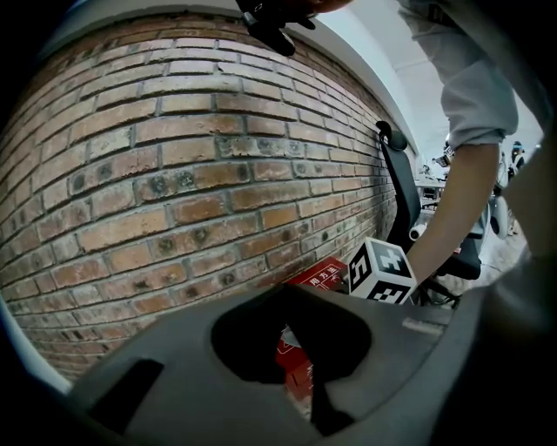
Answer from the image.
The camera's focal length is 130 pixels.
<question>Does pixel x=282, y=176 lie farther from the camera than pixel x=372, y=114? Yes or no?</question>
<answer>no</answer>
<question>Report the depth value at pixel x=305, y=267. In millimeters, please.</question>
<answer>437 millimeters</answer>
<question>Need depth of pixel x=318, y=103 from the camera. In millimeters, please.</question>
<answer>373 millimeters</answer>
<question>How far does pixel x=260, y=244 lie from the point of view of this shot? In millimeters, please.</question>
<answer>333 millimeters</answer>
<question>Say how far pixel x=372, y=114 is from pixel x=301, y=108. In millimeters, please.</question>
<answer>727 millimeters</answer>
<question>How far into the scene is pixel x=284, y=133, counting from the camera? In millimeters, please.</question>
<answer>322 millimeters</answer>
